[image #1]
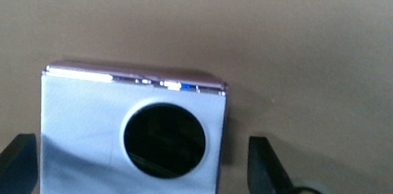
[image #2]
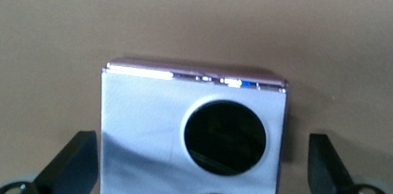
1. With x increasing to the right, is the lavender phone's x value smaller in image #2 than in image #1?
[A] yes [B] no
B
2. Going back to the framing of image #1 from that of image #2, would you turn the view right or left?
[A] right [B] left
A
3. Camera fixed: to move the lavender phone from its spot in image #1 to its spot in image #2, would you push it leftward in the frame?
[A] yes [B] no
B
